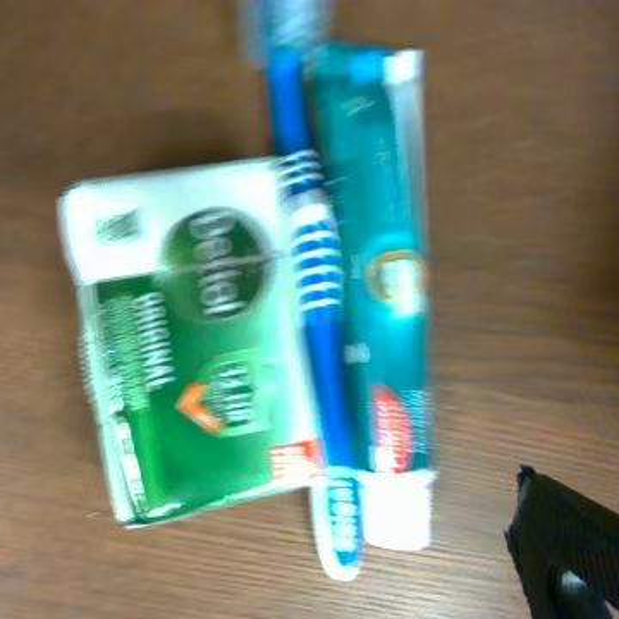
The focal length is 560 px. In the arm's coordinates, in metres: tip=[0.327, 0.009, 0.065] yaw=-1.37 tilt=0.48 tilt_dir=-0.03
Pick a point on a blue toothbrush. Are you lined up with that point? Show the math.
Blue toothbrush: at (313, 239)
Spot straight below the gripper: (222, 447)
Gap right in the image ≈ 0.026 m
Gap up in the image ≈ 0.055 m
Image right, in the arm's axes = (cos(yaw), sin(yaw)) = (cos(-1.37), sin(-1.37)) = (0.199, -0.980)
Image up, in the arm's axes = (-sin(yaw), cos(yaw)) = (0.980, 0.199)
Move = gap right * image right + gap up * image up = 0.026 * (0.199, -0.980) + 0.055 * (0.980, 0.199) = (0.059, -0.015) m
Goal = tip + move = (0.327, 0.009) + (0.059, -0.015) = (0.386, -0.006) m
Length of the move = sqrt(0.059^2 + (-0.015)^2) = 0.061 m
Lined up (within 0.02 m)? 0.061 >= 0.02, so no
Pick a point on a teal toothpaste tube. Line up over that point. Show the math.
Teal toothpaste tube: at (368, 78)
Spot straight below the gripper: (222, 447)
Gap right in the image ≈ 0.042 m
Gap up in the image ≈ 0.103 m
Image right, in the arm's axes = (cos(yaw), sin(yaw)) = (cos(-1.37), sin(-1.37)) = (0.199, -0.980)
Image up, in the arm's axes = (-sin(yaw), cos(yaw)) = (0.980, 0.199)
Move = gap right * image right + gap up * image up = 0.042 * (0.199, -0.980) + 0.103 * (0.980, 0.199) = (0.109, -0.021) m
Goal = tip + move = (0.327, 0.009) + (0.109, -0.021) = (0.436, -0.012) m
Length of the move = sqrt(0.109^2 + (-0.021)^2) = 0.111 m
Lined up before the move (within 0.02 m)? 0.111 >= 0.02, so no
